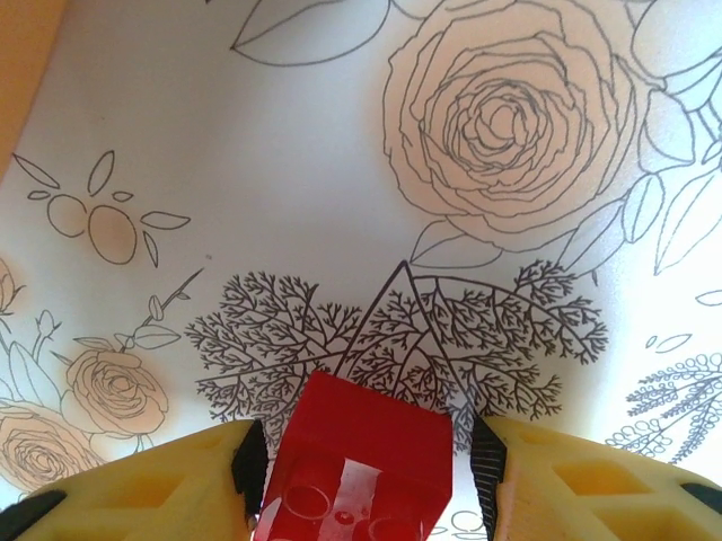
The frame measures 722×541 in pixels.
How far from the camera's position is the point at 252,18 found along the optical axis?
0.068m

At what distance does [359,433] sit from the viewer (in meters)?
0.081

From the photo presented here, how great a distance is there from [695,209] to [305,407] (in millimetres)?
74

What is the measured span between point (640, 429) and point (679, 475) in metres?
0.022

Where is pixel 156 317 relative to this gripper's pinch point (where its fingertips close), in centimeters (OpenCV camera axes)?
(-4.7, -2.5, 0.2)

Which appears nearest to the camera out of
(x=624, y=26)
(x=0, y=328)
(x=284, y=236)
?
(x=624, y=26)

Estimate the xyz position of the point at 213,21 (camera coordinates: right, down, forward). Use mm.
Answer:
(-24, -40, 69)

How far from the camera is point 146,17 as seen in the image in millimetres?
71

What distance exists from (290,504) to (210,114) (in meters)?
0.069

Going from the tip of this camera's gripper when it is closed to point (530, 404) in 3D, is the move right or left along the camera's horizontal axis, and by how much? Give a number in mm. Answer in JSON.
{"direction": "right", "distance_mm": 32}

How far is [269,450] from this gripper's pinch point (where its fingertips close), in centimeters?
2.8

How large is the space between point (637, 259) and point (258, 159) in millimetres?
66

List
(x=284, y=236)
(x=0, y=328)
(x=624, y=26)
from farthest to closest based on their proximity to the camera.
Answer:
(x=0, y=328) → (x=284, y=236) → (x=624, y=26)

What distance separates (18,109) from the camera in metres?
0.077

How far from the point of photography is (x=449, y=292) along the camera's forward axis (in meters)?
0.081

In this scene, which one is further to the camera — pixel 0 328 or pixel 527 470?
pixel 0 328

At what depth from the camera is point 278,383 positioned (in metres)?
0.097

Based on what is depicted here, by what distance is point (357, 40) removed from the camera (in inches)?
2.63

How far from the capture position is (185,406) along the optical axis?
0.105m

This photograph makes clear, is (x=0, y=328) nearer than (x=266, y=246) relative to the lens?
No

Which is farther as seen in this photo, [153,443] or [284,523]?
[153,443]

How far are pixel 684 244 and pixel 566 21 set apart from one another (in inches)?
1.55

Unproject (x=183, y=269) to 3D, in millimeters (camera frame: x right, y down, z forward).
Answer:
(-37, 0, 89)

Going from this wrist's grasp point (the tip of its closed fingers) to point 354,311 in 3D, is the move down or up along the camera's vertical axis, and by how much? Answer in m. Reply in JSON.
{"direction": "up", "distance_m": 0.028}

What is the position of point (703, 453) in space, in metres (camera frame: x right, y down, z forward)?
(0.066, 0.036, 0.085)

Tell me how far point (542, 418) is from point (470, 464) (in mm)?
19

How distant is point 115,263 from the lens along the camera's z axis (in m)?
0.092
